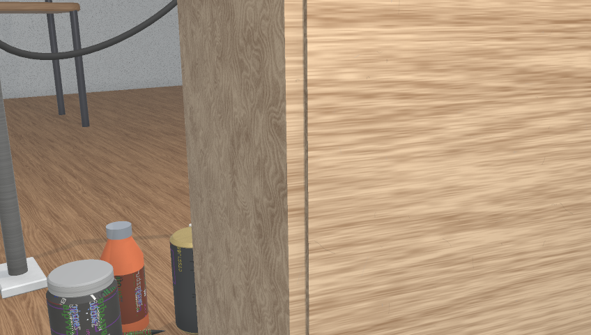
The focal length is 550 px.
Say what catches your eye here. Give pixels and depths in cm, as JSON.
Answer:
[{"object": "jar", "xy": [83, 299], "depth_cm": 56.8}, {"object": "bottle", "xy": [127, 275], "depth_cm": 66.7}]

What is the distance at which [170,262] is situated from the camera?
0.90 m

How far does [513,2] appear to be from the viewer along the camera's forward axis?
246mm

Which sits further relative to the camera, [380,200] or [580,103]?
[580,103]

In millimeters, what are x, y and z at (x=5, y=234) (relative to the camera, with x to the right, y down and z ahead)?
(-423, 97, 801)

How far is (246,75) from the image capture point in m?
0.27

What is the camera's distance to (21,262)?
0.82 metres

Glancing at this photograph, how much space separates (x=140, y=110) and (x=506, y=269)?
2407 mm

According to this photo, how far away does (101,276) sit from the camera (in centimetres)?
58.2

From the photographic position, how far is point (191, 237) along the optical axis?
66.8cm

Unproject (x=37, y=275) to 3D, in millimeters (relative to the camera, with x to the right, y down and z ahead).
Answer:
(-383, 160, 818)

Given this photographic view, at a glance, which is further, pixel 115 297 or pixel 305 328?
pixel 115 297

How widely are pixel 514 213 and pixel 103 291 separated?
45.2cm

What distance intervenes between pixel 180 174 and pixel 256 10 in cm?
121.6

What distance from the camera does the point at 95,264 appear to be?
0.61 m

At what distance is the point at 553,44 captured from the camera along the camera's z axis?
0.850 ft

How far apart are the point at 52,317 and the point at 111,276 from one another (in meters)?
0.07

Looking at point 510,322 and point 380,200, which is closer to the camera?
point 380,200
